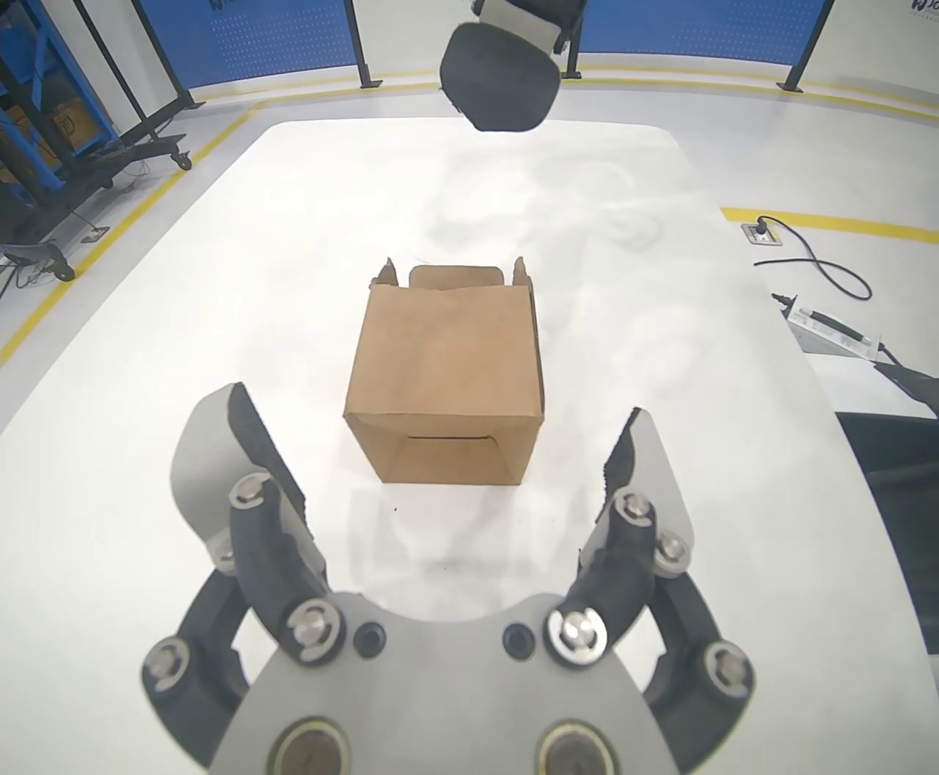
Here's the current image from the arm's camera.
how far away is the slit near (x=450, y=437) from the carton near (x=449, y=367)
(Unit: centimetres) 3.1 cm
Estimate depth: the slit. (Unit: centimetres) 15.1 cm
What's the minimum gripper opening that fits around the carton, in centimetres? 7.7 cm
Checking: how far is the carton from my camera right now, in centimetres? 14.2 cm
